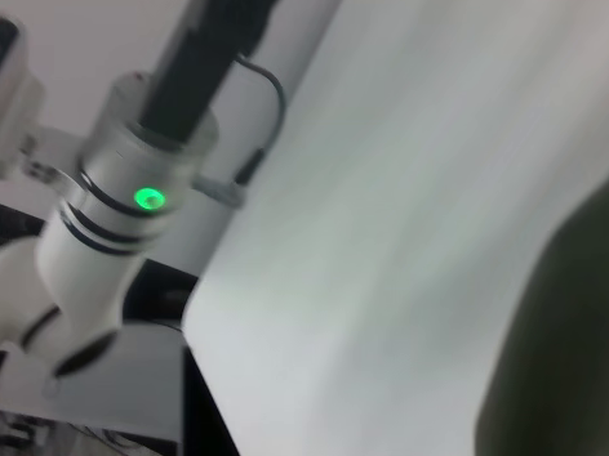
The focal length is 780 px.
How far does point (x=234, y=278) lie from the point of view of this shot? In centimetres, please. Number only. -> 72.8
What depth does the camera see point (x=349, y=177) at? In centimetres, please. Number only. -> 61.5
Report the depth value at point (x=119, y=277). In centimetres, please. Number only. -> 45.6
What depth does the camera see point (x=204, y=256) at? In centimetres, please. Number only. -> 83.5
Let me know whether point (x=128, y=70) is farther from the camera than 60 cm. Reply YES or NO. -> YES
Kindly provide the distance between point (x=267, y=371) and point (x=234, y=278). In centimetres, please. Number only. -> 13.9
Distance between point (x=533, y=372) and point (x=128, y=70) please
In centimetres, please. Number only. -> 50.4
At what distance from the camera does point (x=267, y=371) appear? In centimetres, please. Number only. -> 61.1
